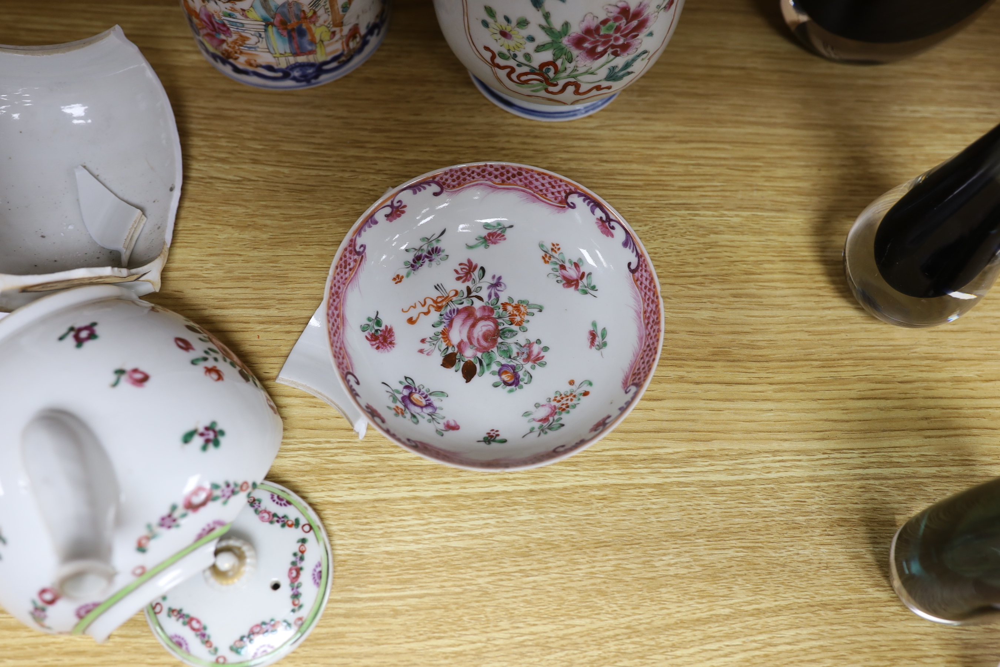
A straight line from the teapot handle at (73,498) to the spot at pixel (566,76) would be 10 inches long.
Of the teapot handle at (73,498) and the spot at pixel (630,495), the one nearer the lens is the teapot handle at (73,498).
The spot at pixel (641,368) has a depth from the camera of 14 inches.
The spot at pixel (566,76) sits 14 inches from the camera.
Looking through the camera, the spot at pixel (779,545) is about 14 inches away.
